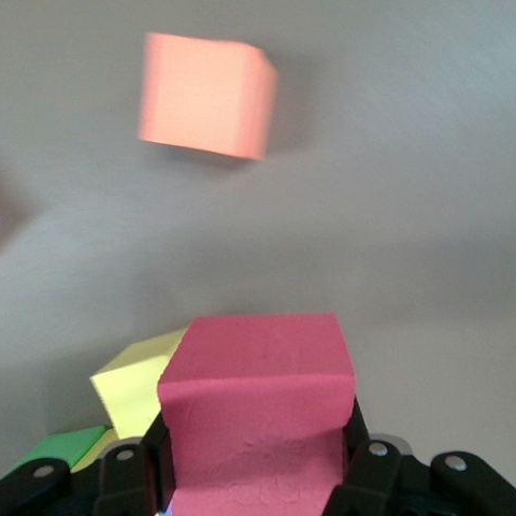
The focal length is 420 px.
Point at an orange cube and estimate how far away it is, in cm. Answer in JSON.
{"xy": [209, 90], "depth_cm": 23.8}
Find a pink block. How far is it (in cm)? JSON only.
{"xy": [257, 387], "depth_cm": 12.2}
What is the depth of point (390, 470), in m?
0.105
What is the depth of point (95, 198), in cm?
32.6
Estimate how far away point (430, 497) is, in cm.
10.2
